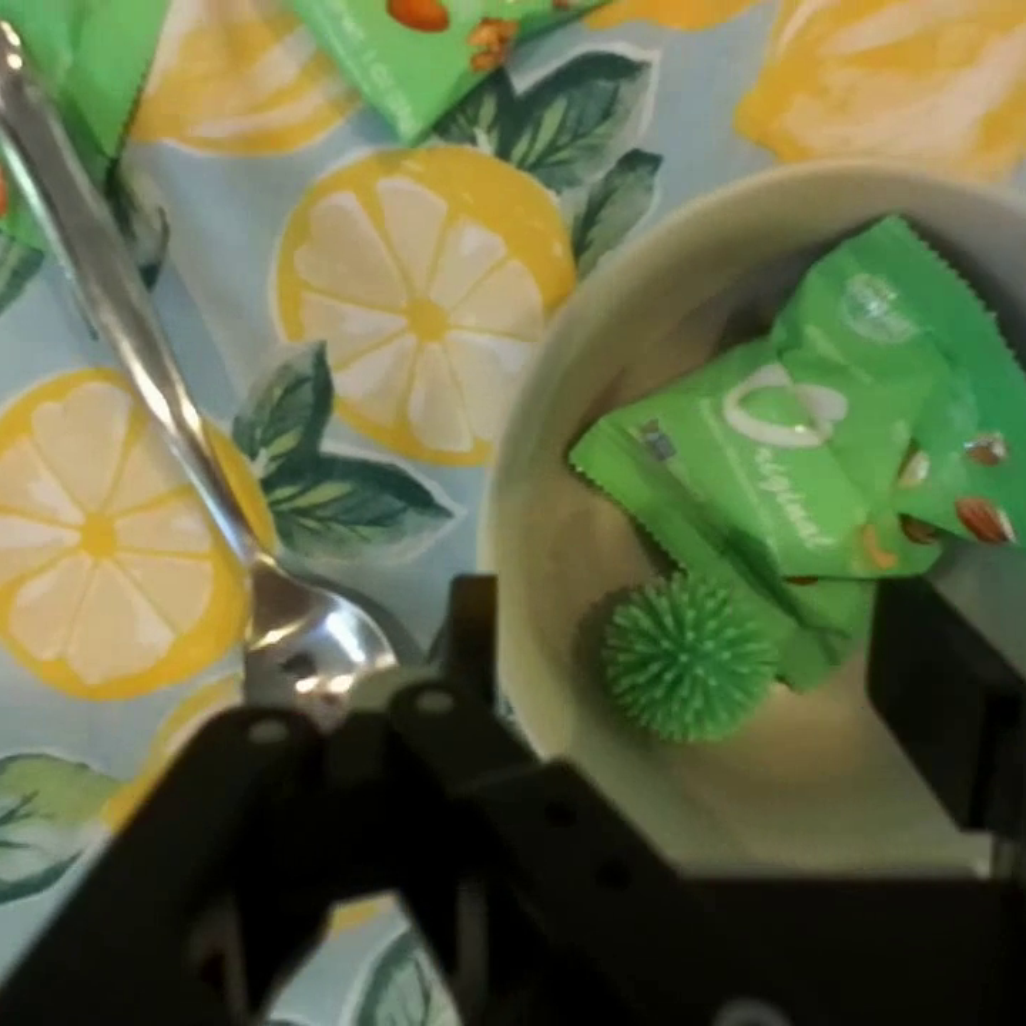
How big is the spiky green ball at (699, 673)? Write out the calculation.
Physical size ≈ 4.0 cm
Edge pixels: (625, 599), (744, 718)
Apparent size = √((744 - 625)² + (718 - 599)²) = 168 px
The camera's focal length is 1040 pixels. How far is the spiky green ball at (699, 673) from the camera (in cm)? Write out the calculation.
Depth = focal length · physical size / apparent size = 1040 · 4.0 / 168 = 24.8 cm
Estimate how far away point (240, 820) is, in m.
0.10
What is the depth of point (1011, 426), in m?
0.22
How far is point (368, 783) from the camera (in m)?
0.12
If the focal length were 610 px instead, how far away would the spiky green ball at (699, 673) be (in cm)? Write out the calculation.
Depth = focal length · physical size / apparent size = 610 · 4.0 / 168 = 14.5 cm
